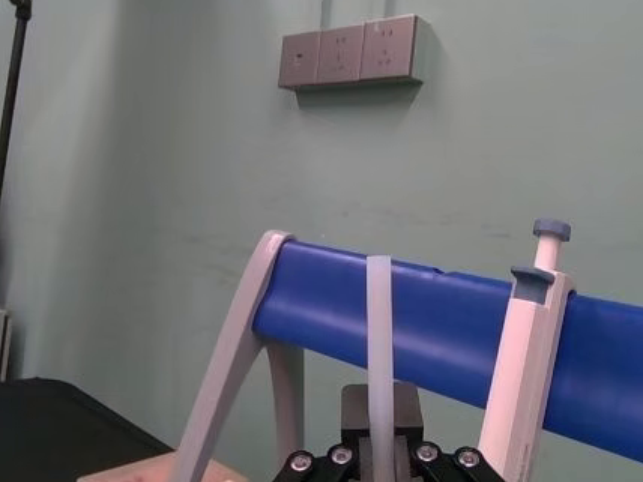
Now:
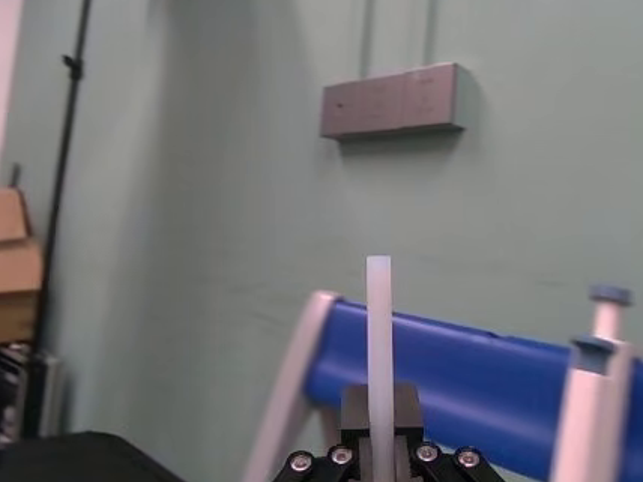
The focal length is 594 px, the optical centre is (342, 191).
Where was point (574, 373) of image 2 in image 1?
[512, 302]
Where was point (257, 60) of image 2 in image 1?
[216, 7]
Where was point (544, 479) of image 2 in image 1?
[482, 406]
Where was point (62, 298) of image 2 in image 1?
[9, 248]
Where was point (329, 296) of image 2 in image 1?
[279, 235]
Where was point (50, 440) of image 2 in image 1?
out of view
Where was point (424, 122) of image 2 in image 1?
[383, 74]
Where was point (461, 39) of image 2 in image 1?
out of view
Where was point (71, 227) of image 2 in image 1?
[19, 176]
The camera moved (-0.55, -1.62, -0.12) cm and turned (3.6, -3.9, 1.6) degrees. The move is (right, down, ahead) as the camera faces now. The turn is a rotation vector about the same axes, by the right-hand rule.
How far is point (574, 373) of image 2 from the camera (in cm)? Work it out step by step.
Match in image 1: (512, 302)
Lens distortion: small
With the camera's turn undone = (512, 302) rotated by (-3.6, 3.9, -1.6) degrees = (563, 339)
Parallax in y = 339 − 373 = -34 px
Pixels from centre = 339 − 191 = 148 px
Depth = (focal length × move down − pixels from centre × move ahead) ÷ parallax = (594 × (-1.62) − 148 × (-0.12)) ÷ (-34) = (-962.28 − (-17.76)) ÷ (-34) = -944.52 ÷ (-34) = 27.8 cm
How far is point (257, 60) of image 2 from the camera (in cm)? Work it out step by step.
Match in image 1: (216, 7)
Lens distortion: small
With the camera's turn undone = (216, 7) rotated by (-3.6, 3.9, -1.6) degrees = (255, 52)
Parallax in y = 52 − 60 = -8 px, too small to triangulate
Depth by eye ≈ 120.2 cm
